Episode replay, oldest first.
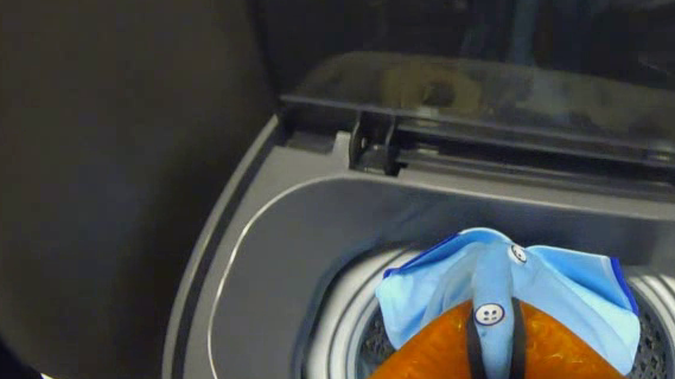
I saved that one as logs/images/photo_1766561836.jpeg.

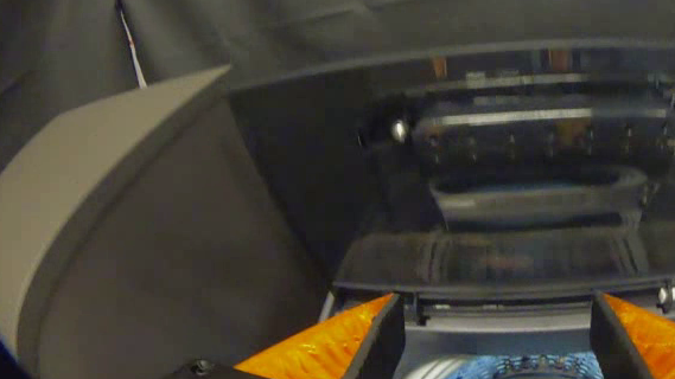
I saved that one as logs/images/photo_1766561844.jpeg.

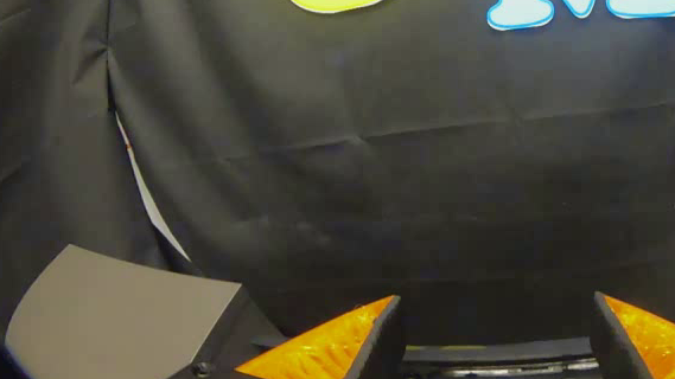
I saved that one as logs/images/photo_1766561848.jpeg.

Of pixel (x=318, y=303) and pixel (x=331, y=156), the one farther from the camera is pixel (x=318, y=303).
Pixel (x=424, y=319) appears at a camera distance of 86 centimetres.
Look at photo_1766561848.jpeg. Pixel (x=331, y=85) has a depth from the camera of 67 centimetres.
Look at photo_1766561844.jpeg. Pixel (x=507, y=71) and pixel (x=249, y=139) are 16 centimetres apart.
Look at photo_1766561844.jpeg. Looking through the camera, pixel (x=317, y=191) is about 26 centimetres away.
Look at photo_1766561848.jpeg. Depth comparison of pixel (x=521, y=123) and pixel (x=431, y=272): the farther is pixel (x=431, y=272).
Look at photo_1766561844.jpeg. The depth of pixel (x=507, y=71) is 15 centimetres.
